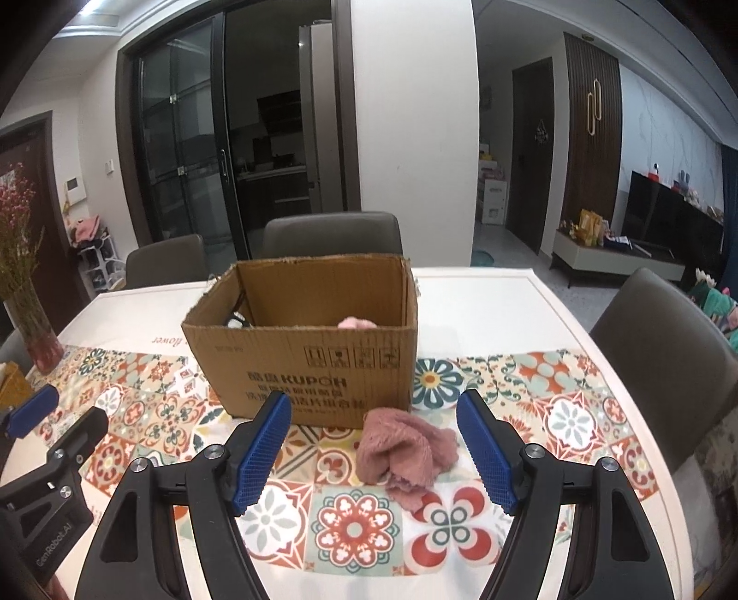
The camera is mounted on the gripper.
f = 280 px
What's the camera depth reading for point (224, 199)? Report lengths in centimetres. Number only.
139.2
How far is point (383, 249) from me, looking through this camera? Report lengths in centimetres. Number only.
69.7
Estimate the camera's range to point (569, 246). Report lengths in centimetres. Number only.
187.9
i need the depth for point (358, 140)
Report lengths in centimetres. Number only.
116.2
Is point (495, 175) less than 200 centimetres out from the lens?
no
